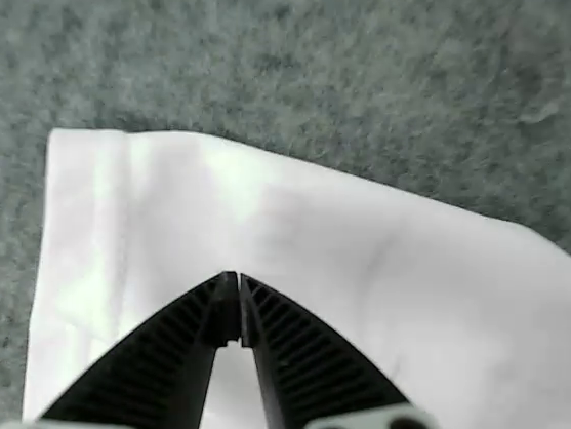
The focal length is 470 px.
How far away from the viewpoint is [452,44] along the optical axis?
0.134 metres

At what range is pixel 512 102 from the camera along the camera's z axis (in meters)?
0.139

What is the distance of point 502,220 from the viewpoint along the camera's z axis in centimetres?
15.0

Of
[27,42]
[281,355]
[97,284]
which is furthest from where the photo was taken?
[97,284]

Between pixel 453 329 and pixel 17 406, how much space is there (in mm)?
152

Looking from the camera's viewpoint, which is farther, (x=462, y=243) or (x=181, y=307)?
(x=462, y=243)

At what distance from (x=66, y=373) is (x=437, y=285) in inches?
5.03

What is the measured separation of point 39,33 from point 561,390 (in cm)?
19.5

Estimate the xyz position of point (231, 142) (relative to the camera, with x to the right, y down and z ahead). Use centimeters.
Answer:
(-1.6, -2.1, 13.6)

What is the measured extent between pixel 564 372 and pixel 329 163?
0.342 feet

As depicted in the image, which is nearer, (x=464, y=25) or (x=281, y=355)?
(x=281, y=355)

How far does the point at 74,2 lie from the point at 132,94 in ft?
0.092

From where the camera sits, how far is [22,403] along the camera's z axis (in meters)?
0.161

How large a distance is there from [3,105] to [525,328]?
17.3 cm

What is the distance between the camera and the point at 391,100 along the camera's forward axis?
0.136 meters

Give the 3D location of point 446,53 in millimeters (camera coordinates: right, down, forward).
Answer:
(45, -45, 134)

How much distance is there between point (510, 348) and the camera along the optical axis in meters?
0.155

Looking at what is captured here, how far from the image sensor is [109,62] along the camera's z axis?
128mm

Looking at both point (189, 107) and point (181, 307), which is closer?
point (181, 307)

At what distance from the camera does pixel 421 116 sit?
5.44 inches

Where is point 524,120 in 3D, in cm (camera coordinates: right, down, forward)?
(6.9, -2.7, 14.1)

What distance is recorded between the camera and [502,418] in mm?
158

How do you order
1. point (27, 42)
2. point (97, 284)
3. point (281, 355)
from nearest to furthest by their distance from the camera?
1. point (281, 355)
2. point (27, 42)
3. point (97, 284)
